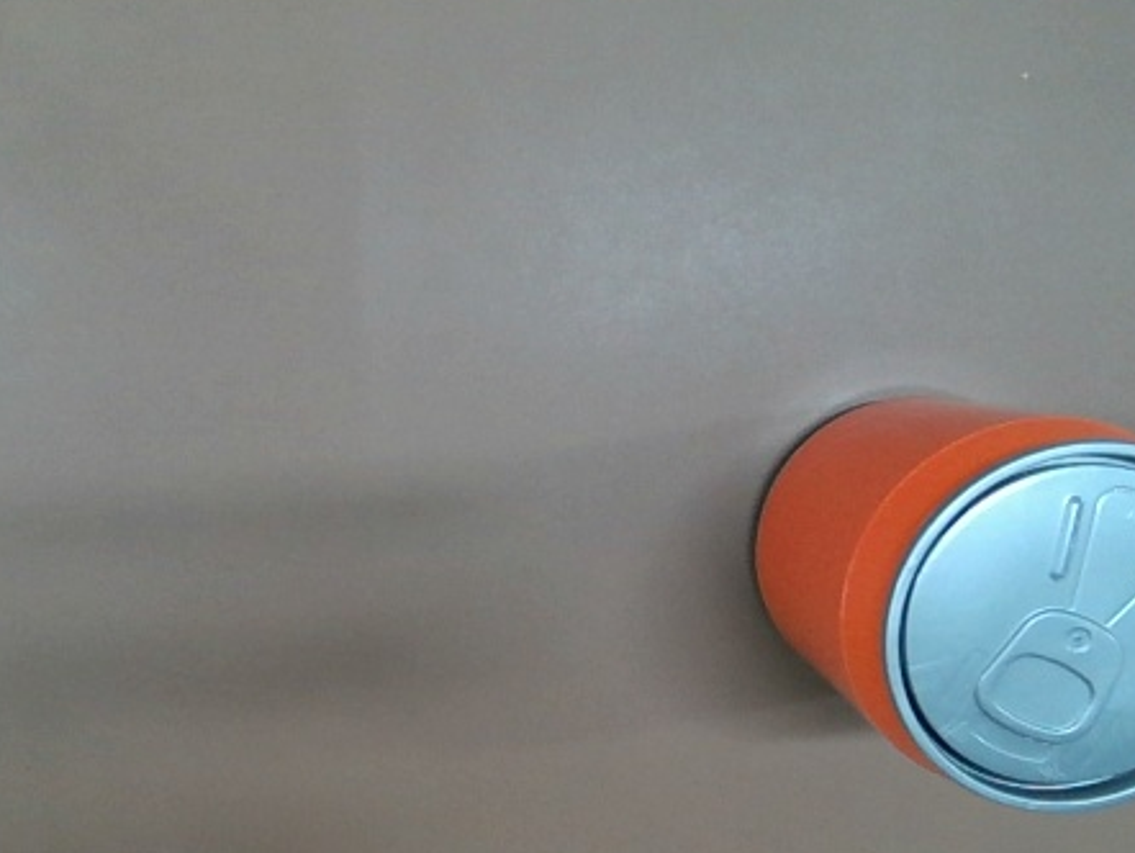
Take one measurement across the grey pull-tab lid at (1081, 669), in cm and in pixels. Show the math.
True span ≈ 16.3 cm
Endpoints: (1081, 445), (1081, 805)
Span in pixels = 805 - 445 = 360 px
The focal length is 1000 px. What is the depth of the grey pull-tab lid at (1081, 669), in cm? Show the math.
Distance from the camera = focal length * true span / span in pixels = 1000 * 16.3 / 360 = 45.3 cm
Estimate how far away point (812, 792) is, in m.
0.658
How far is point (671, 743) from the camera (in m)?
0.655
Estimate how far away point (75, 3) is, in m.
0.579
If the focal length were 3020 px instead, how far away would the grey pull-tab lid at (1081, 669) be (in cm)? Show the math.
Distance from the camera = focal length * true span / span in pixels = 3020 * 16.3 / 360 = 136.7 cm
